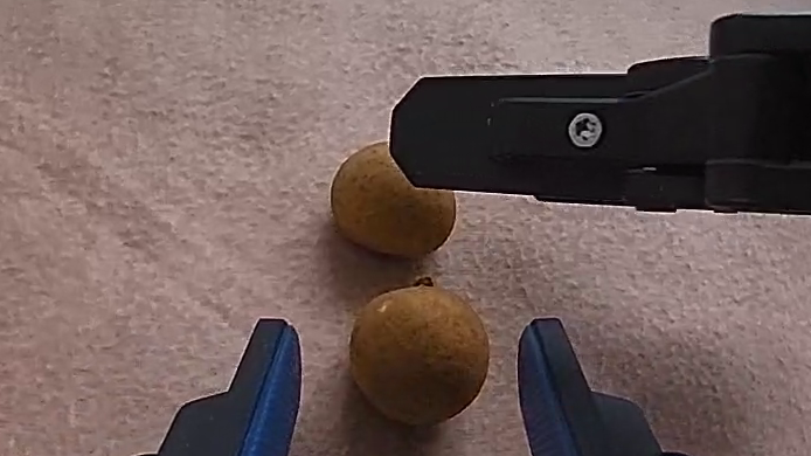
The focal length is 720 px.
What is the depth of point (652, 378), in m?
0.15
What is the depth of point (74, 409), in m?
0.11
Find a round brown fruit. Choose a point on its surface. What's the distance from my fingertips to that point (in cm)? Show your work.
Where the fingertips would meet: at (410, 342), depth ≈ 13.1 cm
Round brown fruit: at (421, 345), depth ≈ 12.1 cm
Forward = object depth - fingertip depth = 12.1 - 13.1 = -1.0 cm
Right of the fingertips ≈ 0.2 cm
Down from the fingertips ≈ -0.2 cm
Straight-line distance = √(forward² + right² + down²) = √((-1.0)² + 0.2² + (-0.2)²) = 1.0 cm
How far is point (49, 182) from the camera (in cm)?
14.2
